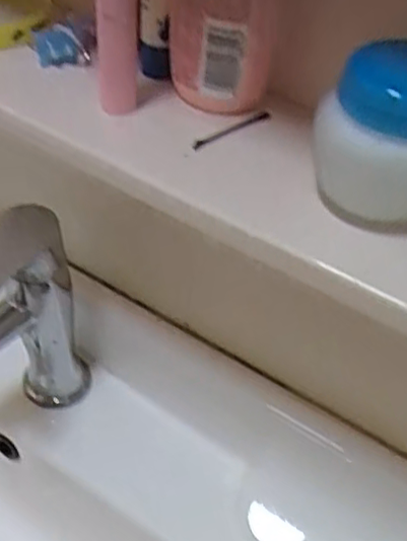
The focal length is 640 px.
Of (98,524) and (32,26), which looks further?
(98,524)

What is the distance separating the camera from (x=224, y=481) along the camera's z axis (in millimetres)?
512

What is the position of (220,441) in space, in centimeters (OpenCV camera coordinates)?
(1.4, 14.2, 52.0)

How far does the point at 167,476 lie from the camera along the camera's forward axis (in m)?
0.528

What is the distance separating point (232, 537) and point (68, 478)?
154 mm

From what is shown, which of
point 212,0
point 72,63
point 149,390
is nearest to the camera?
point 212,0

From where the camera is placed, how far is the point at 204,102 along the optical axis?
0.318 m

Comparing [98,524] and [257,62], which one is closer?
[257,62]

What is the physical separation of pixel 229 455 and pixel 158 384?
0.087m

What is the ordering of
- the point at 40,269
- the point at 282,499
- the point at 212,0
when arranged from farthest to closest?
the point at 282,499 → the point at 40,269 → the point at 212,0

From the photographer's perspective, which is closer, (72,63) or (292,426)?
(72,63)

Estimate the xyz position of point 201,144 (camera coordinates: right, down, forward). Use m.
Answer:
(-0.001, -0.058, 0.307)

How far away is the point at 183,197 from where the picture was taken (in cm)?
27.7

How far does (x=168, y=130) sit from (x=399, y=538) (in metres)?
0.354

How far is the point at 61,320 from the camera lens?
1.713 feet

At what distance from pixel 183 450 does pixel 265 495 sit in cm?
7.8

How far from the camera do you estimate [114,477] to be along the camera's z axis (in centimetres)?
53.9

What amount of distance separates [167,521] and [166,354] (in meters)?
0.140

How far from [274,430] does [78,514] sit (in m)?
0.190

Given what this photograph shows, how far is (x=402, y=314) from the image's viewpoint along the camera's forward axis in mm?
235

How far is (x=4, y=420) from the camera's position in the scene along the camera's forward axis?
574 mm

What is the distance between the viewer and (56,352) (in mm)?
536

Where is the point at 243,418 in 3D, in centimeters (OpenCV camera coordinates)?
(3.2, 12.2, 51.7)
